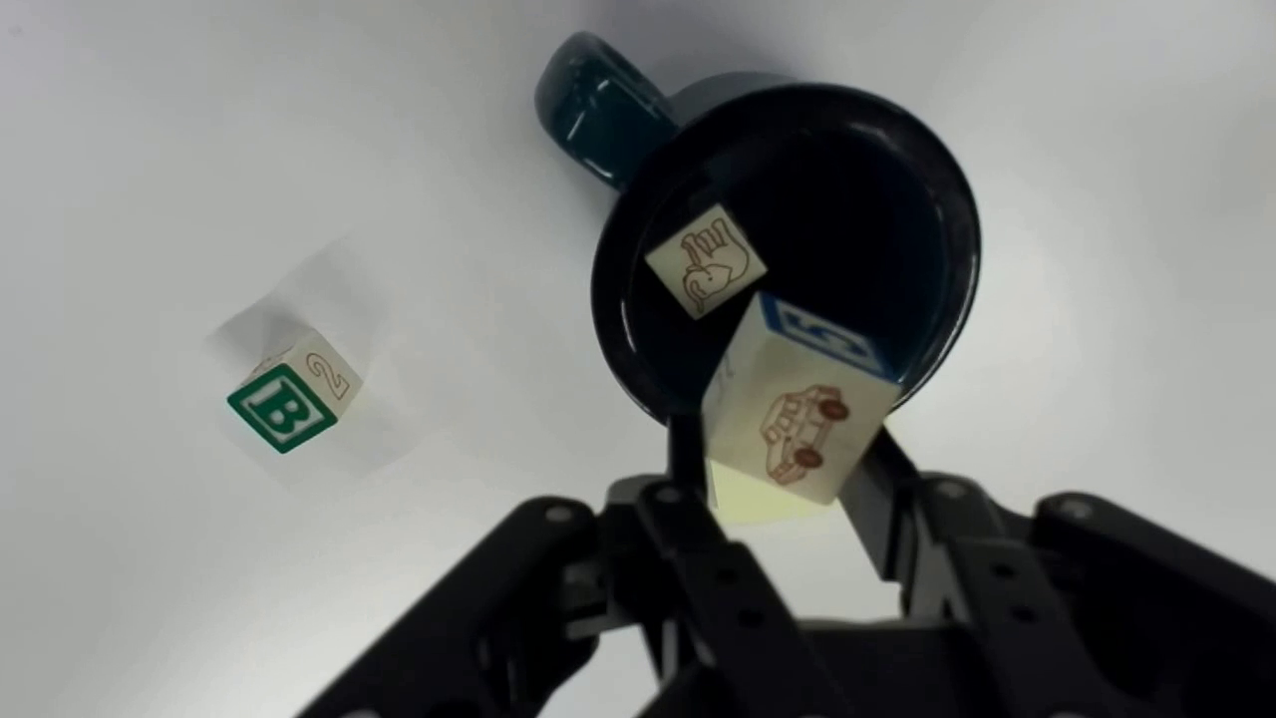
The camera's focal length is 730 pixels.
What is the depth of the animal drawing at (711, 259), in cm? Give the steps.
True size: about 2.2 cm
Edge pixels: (683, 282), (738, 239)
Apparent size = sqrt((738 - 683)^2 + (282 - 239)^2) = 70 px
Distance = focal length * true size / apparent size = 730 * 2.2 / 70 = 22.9 cm
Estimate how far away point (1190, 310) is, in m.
0.309
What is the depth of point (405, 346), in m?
0.303
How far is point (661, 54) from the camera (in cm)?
25.4
